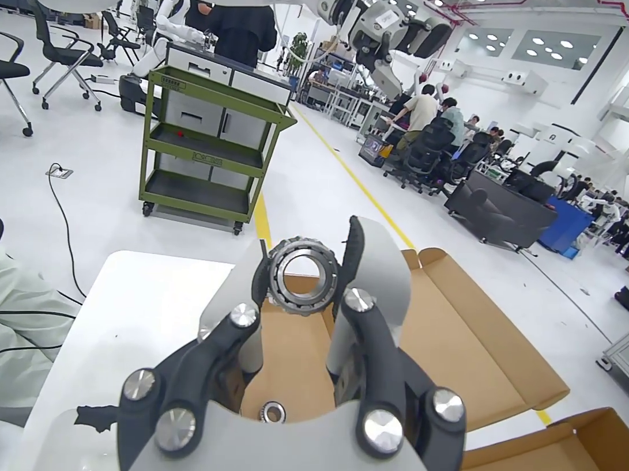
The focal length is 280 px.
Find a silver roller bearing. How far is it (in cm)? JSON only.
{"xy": [304, 303], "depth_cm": 12.1}
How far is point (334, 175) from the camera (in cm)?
307.3
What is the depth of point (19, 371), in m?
0.512
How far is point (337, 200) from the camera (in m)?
2.576
